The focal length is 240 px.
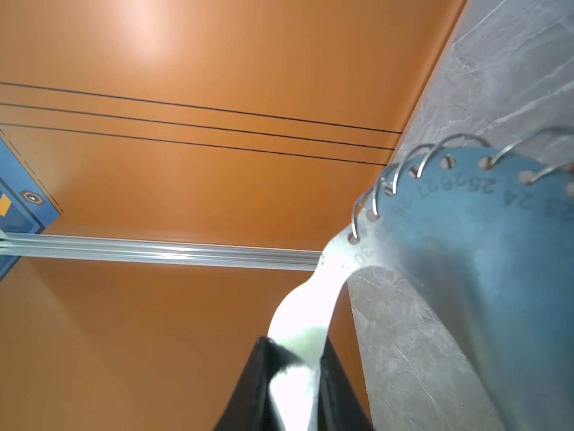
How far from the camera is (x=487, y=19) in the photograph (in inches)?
10.43

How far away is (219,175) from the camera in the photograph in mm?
532

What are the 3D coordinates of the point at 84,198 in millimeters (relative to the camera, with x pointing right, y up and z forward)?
(-471, 38, 575)

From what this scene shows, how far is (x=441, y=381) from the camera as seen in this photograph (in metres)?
0.304

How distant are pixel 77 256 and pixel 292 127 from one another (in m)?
0.671

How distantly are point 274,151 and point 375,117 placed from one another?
202 millimetres

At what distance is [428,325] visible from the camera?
33.1 centimetres

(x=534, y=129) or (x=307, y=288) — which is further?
(x=534, y=129)

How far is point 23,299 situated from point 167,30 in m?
0.695

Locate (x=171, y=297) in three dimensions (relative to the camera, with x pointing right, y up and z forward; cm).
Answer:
(-30.3, -20.0, 64.8)

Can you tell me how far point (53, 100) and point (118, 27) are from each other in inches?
7.33

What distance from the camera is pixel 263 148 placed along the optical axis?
0.485 m

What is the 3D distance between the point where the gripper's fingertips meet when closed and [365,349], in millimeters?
510

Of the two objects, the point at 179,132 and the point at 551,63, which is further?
the point at 179,132

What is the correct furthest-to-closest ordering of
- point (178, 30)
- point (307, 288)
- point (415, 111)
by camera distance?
point (415, 111) → point (178, 30) → point (307, 288)

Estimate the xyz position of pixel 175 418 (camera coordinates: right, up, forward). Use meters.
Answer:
(-0.224, -0.382, 0.501)

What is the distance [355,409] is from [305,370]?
20 mm

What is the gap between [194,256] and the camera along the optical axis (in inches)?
27.75

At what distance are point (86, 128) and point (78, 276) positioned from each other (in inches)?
15.94

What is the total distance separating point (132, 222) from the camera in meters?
0.635

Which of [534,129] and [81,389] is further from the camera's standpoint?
[81,389]

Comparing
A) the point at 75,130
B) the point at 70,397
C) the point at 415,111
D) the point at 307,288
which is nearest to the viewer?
the point at 307,288

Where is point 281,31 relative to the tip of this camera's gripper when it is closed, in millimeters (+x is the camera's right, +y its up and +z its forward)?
(-9, 300, 253)

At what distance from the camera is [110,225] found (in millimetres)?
640

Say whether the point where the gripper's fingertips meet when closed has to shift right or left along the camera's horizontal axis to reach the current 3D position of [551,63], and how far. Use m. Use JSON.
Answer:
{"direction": "right", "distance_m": 0.227}

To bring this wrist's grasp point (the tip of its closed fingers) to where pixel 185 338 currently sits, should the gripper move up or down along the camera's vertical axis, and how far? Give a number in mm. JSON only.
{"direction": "down", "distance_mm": 226}

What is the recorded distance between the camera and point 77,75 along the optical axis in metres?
0.391
